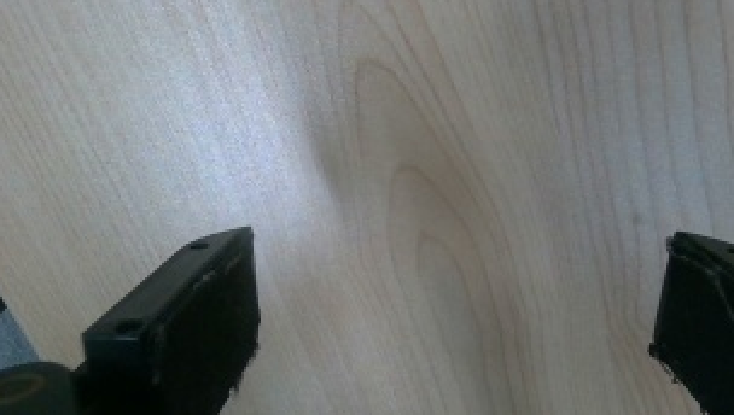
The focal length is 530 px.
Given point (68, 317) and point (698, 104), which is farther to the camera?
point (68, 317)

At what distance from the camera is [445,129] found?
0.474ft

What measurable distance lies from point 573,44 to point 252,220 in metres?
0.101

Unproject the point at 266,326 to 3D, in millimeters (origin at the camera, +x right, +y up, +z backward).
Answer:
(-31, -37, -162)

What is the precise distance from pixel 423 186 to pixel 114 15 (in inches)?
3.60

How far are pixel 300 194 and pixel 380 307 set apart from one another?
42 millimetres

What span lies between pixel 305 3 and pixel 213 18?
24mm

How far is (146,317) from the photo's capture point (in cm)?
6.9

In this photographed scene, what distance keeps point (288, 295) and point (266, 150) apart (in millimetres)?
44

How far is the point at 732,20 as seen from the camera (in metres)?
0.133

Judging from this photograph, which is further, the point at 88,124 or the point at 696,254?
the point at 88,124

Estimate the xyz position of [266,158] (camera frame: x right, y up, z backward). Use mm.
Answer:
(-27, 14, -149)

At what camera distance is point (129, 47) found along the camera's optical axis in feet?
0.469

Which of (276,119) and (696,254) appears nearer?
(696,254)

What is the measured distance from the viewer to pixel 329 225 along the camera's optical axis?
15.3cm

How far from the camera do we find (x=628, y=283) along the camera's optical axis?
0.154 metres

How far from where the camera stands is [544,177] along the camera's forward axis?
0.481 ft

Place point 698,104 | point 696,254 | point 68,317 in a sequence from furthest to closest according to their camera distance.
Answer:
point 68,317 → point 698,104 → point 696,254

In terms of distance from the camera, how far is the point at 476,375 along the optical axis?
164 mm

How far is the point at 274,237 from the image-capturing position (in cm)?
15.5

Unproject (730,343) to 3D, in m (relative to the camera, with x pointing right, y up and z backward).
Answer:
(0.057, -0.021, -0.076)

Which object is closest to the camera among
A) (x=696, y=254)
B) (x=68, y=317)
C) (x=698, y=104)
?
(x=696, y=254)

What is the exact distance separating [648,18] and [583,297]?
81mm
